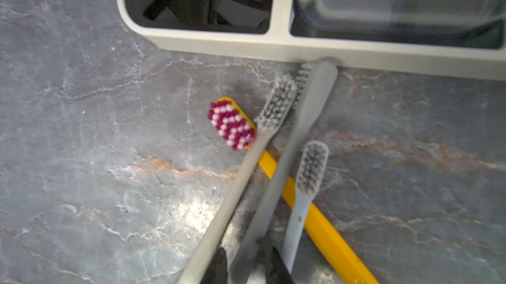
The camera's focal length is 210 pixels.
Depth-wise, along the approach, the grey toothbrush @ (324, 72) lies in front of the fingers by thirty-one millimetres.
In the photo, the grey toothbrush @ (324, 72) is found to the right of the gripper.
